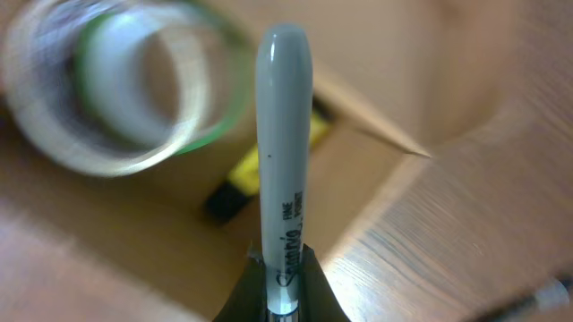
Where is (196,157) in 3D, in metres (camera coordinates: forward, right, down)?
(0.227, -0.068, -0.002)

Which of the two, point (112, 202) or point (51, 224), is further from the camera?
point (112, 202)

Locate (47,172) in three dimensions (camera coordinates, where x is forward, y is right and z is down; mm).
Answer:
(168, -138, 7)

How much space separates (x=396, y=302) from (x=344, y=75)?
21.1 centimetres

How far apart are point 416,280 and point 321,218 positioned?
15.8 centimetres

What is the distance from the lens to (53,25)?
140 millimetres

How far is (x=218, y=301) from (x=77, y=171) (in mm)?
123

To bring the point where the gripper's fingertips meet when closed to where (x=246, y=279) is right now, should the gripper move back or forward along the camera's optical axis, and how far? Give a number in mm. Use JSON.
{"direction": "back", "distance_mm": 23}

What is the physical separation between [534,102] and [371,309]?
0.223m

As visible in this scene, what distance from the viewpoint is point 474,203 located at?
0.811ft

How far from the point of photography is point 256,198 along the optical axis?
23.3 centimetres

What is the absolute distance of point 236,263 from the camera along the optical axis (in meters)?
0.216

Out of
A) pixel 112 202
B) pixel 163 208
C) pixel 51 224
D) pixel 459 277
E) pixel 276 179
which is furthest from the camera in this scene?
pixel 459 277

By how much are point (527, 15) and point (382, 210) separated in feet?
0.593

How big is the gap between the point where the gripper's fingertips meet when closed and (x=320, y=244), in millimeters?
61

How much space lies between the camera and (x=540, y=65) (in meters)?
0.222

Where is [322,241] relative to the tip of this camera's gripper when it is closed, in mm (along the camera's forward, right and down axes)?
(57, 21, 7)

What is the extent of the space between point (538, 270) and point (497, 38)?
21.4 cm

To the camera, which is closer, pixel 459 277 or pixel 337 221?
pixel 337 221

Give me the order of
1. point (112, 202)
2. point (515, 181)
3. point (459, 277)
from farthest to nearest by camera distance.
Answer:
point (459, 277), point (515, 181), point (112, 202)

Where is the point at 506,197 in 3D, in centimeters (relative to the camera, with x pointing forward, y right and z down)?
(24.7, 19.1, 3.2)

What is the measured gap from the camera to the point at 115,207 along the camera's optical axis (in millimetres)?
181

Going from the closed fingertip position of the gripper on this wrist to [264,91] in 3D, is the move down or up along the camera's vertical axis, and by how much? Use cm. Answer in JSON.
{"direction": "up", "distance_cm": 4.8}

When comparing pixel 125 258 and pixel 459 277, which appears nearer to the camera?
pixel 125 258

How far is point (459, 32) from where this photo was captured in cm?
21.3

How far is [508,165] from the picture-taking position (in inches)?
9.46

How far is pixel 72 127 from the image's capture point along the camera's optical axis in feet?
0.514
